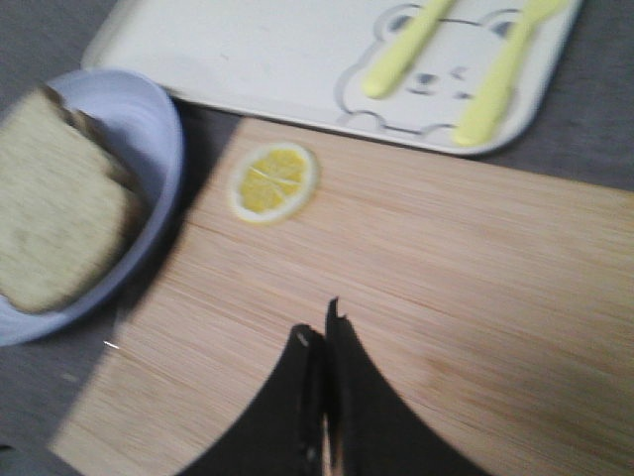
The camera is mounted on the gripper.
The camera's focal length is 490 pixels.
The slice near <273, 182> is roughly 6.1cm across.
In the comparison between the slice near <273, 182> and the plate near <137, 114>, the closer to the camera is the slice.
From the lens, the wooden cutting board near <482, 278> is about 24.4cm away.
